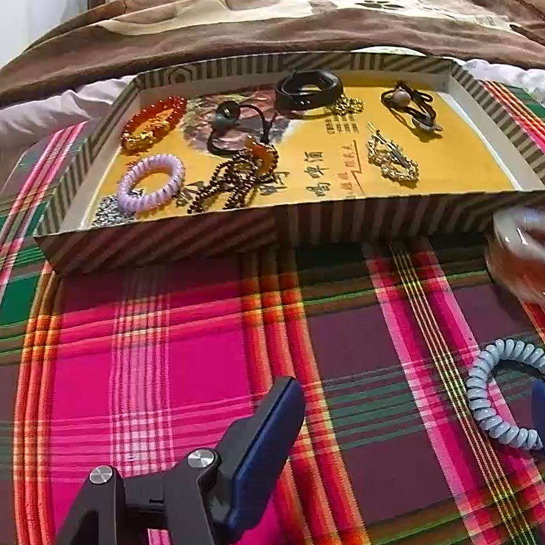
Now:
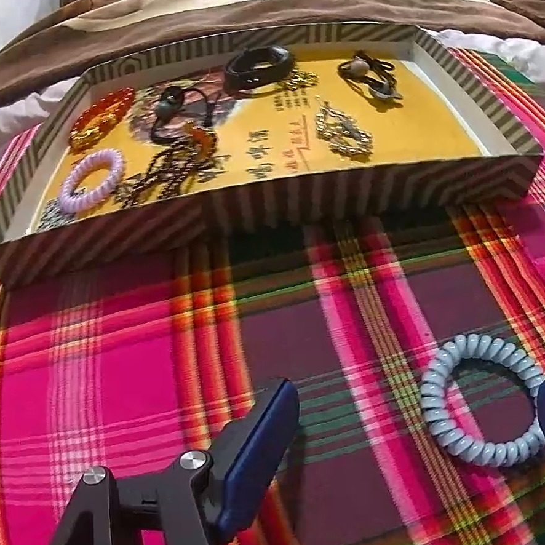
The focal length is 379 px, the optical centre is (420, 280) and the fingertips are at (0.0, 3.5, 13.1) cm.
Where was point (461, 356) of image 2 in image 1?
[500, 358]
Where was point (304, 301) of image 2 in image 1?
[365, 306]
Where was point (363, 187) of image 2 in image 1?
[418, 213]
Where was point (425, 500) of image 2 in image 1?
[469, 476]
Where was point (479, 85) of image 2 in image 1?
[512, 122]
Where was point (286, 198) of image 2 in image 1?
[351, 218]
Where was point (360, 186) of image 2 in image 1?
[416, 211]
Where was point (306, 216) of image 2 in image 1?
[366, 234]
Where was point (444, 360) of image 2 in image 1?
[486, 359]
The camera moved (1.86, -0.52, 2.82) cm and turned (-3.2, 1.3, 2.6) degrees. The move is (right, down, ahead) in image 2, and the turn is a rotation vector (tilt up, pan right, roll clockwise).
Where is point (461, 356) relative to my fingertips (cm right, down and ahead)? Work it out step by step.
In image 1: (500, 358)
Lens distortion: small
With the camera's turn undone = (500, 358) rotated by (3.2, -1.3, -2.6) degrees = (493, 332)
Parallax in x = 493 - 461 = 32 px
Pixels from centre = 493 - 420 = 73 px
Depth = (focal length * move right - pixels from centre * move ahead) / parallax = (379 * 1.86 - 73 * 2.82) / 32 = (704.94 - 205.86) / 32 = 499.08 / 32 = 15.6 cm
Right of the camera = (x - centre x) * depth / focal length = (461 - 420) * 15.6 / 379 = 1.7 cm
Down from the camera = (y - centre y) * depth / focal length = (356 - 280) * 15.6 / 379 = 3.1 cm
From the fingertips = (right, down, depth) - fingertips = (1.7, 3.1, 15.6) - (0.0, 3.5, 13.1) = (1.7, -0.4, 2.5) cm
Between the fingers? no
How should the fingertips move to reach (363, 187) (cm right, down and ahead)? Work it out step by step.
In image 1: (418, 213)
Lens distortion: small
With the camera's turn undone = (418, 213) rotated by (3.2, -1.3, -2.6) degrees = (406, 191)
Parallax in x = 406 - 363 = 43 px
Pixels from centre = 406 - 420 = -14 px
Depth = (focal length * move right - pixels from centre * move ahead) / parallax = (379 * 1.86 - (-14) * 2.82) / 43 = (704.94 - (-39.48)) / 43 = 744.42 / 43 = 17.3 cm
Right of the camera ≈ -2.7 cm
Down from the camera ≈ -4.4 cm
From the fingertips = (right, down, depth) - fingertips = (-2.7, -4.4, 17.3) - (0.0, 3.5, 13.1) = (-2.7, -7.9, 4.2) cm
Between the fingers? no
